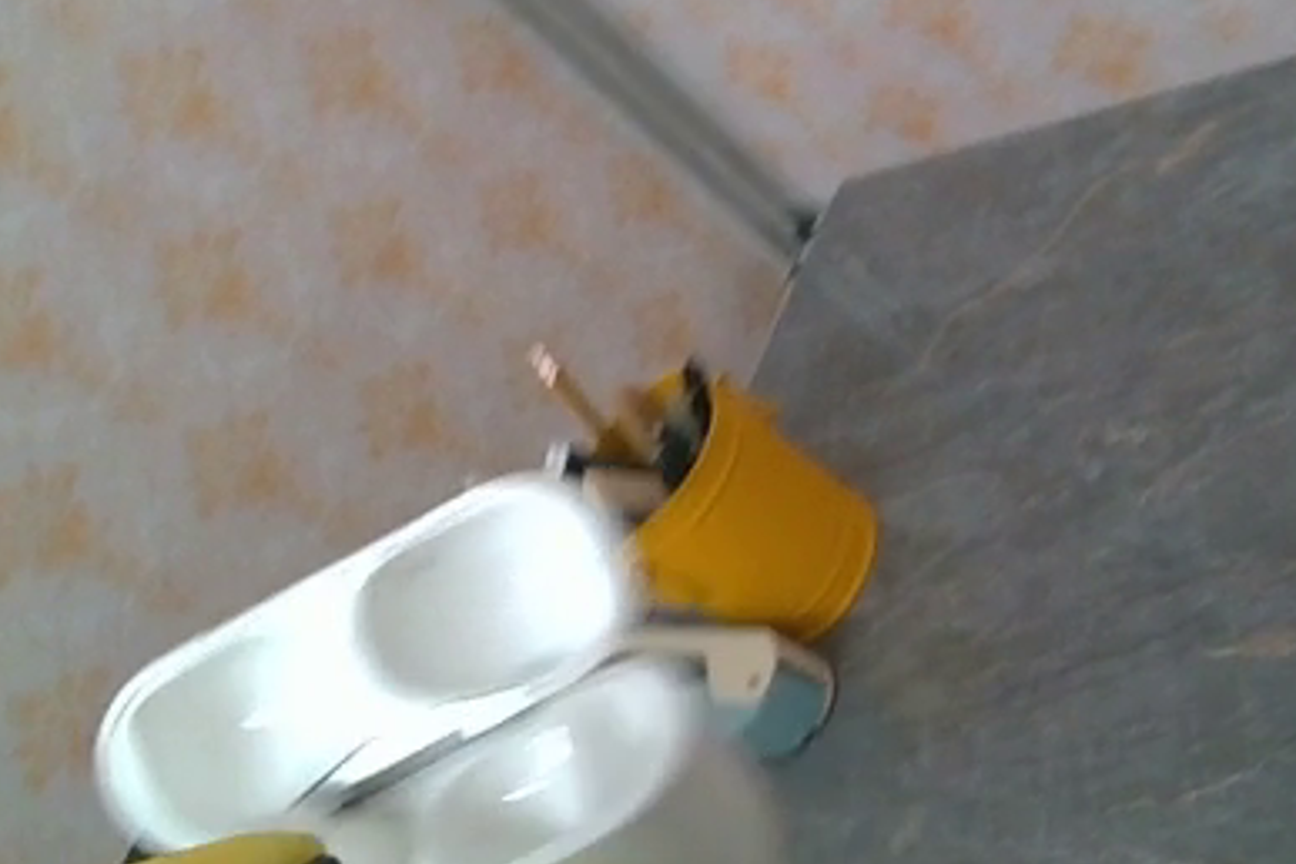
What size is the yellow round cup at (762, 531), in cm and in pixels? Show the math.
Physical span ~ 8.8 cm
Opposite edges: (716, 618), (804, 453)
Span in the image = sqrt((804 - 716)**2 + (618 - 453)**2) = 187 px
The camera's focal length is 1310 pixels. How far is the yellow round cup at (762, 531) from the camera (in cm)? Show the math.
Distance = focal length * physical span / span in the image = 1310 * 8.8 / 187 = 61.6 cm
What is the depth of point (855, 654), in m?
0.610
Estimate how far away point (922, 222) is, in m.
0.780
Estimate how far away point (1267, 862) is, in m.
0.425
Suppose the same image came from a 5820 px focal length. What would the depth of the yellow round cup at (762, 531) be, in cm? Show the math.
Distance = focal length * physical span / span in the image = 5820 * 8.8 / 187 = 273.9 cm
